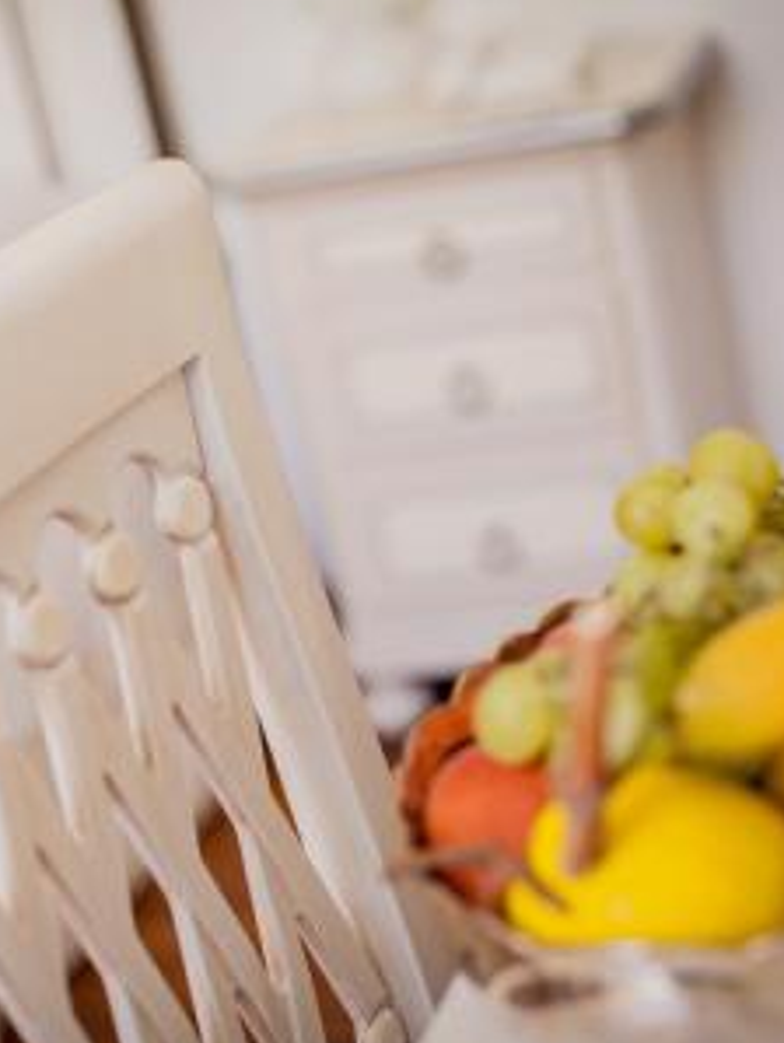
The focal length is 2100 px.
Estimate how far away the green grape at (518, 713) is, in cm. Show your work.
Opposite edges: (514, 663), (514, 766)
Actual span ≈ 3.1 cm
Span in pixels = 766 - 663 = 103 px
Depth = focal length · actual span / span in pixels = 2100 · 3.1 / 103 = 63.2 cm
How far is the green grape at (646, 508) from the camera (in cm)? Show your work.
Opposite edges: (652, 465), (652, 554)
Actual span ≈ 3.1 cm
Span in pixels = 554 - 465 = 89 px
Depth = focal length · actual span / span in pixels = 2100 · 3.1 / 89 = 73.1 cm
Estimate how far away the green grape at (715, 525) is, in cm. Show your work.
Opposite edges: (672, 519), (758, 519)
Actual span ≈ 2.9 cm
Span in pixels = 758 - 672 = 86 px
Depth = focal length · actual span / span in pixels = 2100 · 2.9 / 86 = 70.8 cm
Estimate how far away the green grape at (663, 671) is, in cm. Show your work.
Opposite edges: (694, 624), (653, 709)
Actual span ≈ 2.8 cm
Span in pixels = √((694 - 653)² + (709 - 624)²) = 94 px
Depth = focal length · actual span / span in pixels = 2100 · 2.8 / 94 = 62.6 cm
